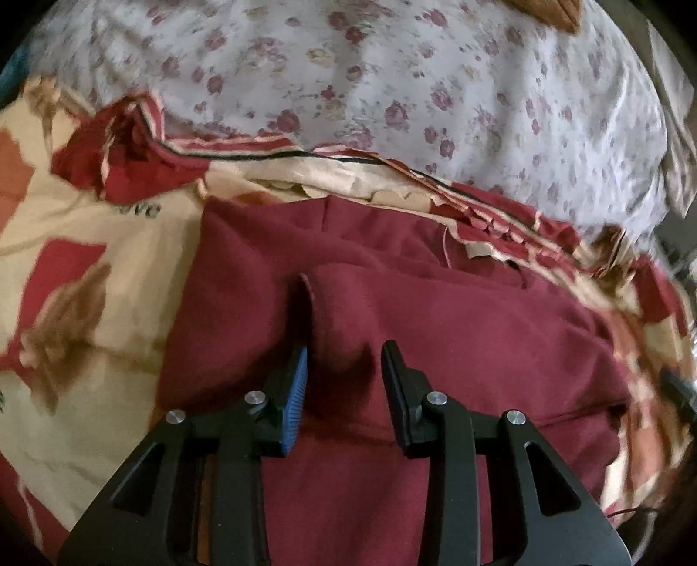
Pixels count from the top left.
(1) Find the depth of the spot at pixel <173, 155>. Roughly is fine.
Solution: 20 cm
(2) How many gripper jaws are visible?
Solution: There are two gripper jaws visible.
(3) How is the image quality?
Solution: Slightly soft, with dark corners
(4) Determine whether the spot at pixel <289, 99> or the dark red garment at <435, 330> is closer to the camera.
Solution: the dark red garment at <435, 330>
(5) Quick sanity check: the spot at pixel <526, 332> more than 7 cm out from the camera? Write 1 for yes and 0 for no.
Solution: 1
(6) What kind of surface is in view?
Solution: A surface covered with patterned fabric
